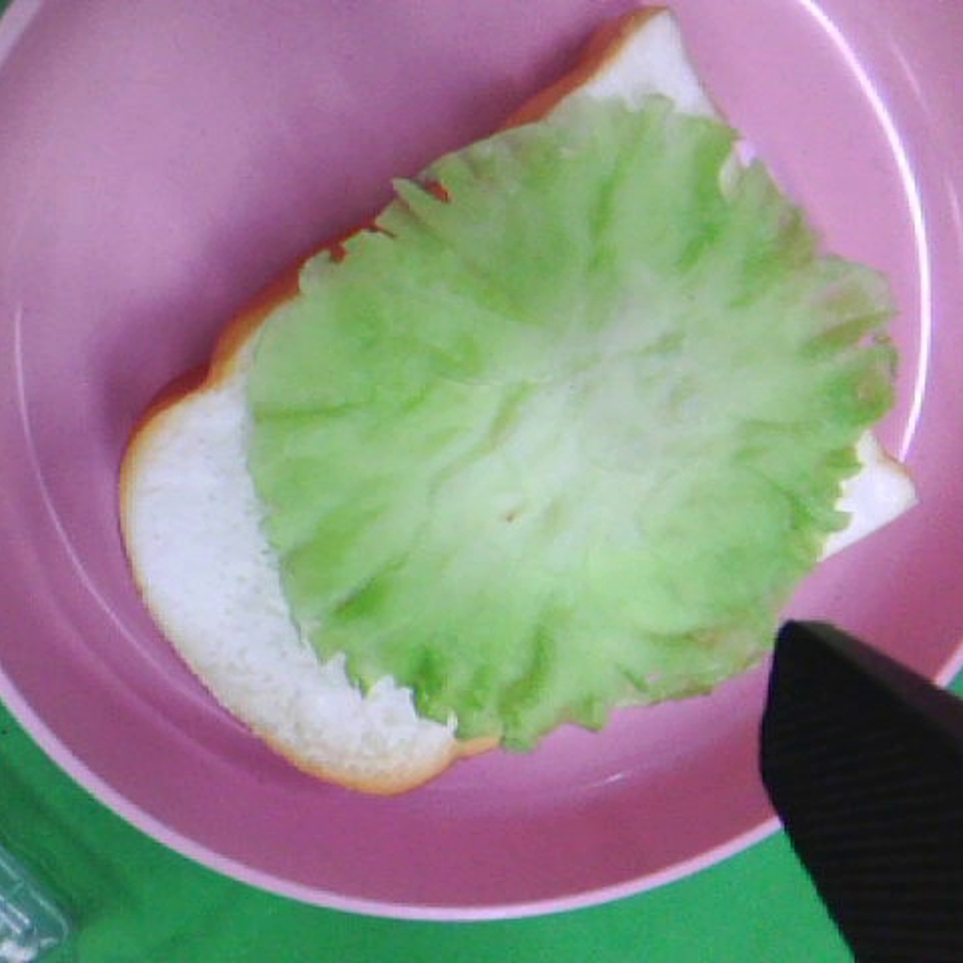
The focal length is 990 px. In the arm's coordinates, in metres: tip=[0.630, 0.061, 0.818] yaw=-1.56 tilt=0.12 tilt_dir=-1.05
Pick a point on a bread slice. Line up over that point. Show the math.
Bread slice: at (205, 566)
Spot straight below the gripper: (332, 518)
Gap right in the picture ~ -0.022 m
Gap up in the picture ~ -0.010 m
Picture right, in the arm's axes = (cos(yaw), sin(yaw)) = (cos(-1.56), sin(-1.56)) = (0.011, -1.000)
Picture up, in the arm's axes = (-sin(yaw), cos(yaw)) = (1.000, 0.011)
Move = gap right * picture right + gap up * picture up = -0.022 * (0.011, -1.000) + (-0.010) * (1.000, 0.011) = (-0.010, 0.022) m
Target = tip + move = (0.630, 0.061) + (-0.010, 0.022) = (0.620, 0.083) m
Length of the move = sqrt((-0.010)**2 + 0.022**2) = 0.024 m
Lined up to begin with (within 0.02 m)? 0.024 >= 0.02, so no
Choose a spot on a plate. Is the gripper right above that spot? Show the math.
Plate: at (139, 159)
Spot straight below the gripper: (332, 518)
Gap right in the picture ~ -0.032 m
Gap up in the picture ~ 0.059 m
Picture right, in the arm's axes = (cos(yaw), sin(yaw)) = (cos(-1.56), sin(-1.56)) = (0.011, -1.000)
Picture up, in the arm's axes = (-sin(yaw), cos(yaw)) = (1.000, 0.011)
Move = gap right * picture right + gap up * picture up = -0.032 * (0.011, -1.000) + 0.059 * (1.000, 0.011) = (0.059, 0.033) m
Target = tip + move = (0.630, 0.061) + (0.059, 0.033) = (0.689, 0.094) m
Length of the move = sqrt(0.059**2 + 0.033**2) = 0.068 m
Lined up (within 0.02 m)? 0.068 >= 0.02, so no
